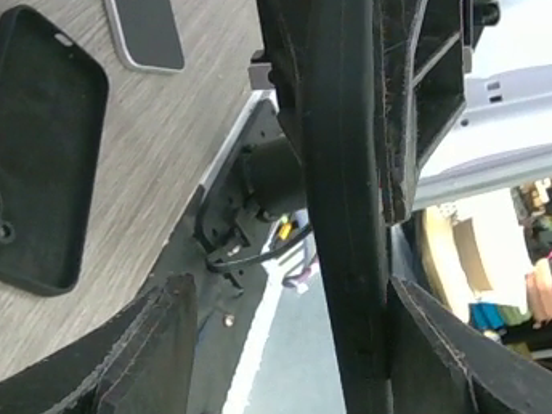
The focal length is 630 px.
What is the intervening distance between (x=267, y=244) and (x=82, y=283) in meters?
0.212

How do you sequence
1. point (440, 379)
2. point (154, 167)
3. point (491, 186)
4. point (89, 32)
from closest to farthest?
point (440, 379)
point (89, 32)
point (154, 167)
point (491, 186)

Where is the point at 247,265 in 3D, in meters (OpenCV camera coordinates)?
(-0.021, 0.046, 0.495)

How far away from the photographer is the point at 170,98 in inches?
18.51

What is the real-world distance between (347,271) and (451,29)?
0.382 ft

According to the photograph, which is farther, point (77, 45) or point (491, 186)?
point (491, 186)

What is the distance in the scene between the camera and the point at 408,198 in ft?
0.514

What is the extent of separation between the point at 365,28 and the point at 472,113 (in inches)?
13.80

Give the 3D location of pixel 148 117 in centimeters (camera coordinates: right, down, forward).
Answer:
(-8.8, -6.2, 44.0)

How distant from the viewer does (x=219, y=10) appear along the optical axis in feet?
1.878

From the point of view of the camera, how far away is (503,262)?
1.030 meters

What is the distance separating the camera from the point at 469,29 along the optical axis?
0.209 meters

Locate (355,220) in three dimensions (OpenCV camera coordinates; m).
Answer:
(0.013, 0.002, 0.105)

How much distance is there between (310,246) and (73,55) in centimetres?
31.2

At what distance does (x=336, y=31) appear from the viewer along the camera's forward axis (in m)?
0.101

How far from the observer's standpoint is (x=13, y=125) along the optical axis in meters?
0.329

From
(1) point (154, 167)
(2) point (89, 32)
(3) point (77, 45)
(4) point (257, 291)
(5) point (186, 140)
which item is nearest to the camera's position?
(3) point (77, 45)

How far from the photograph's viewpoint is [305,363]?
0.556 meters

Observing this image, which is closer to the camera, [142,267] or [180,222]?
[142,267]

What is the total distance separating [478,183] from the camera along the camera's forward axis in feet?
2.498

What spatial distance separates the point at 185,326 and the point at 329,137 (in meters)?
0.055

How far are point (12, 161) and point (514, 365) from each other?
29.2 cm

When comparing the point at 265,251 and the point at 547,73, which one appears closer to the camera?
the point at 547,73
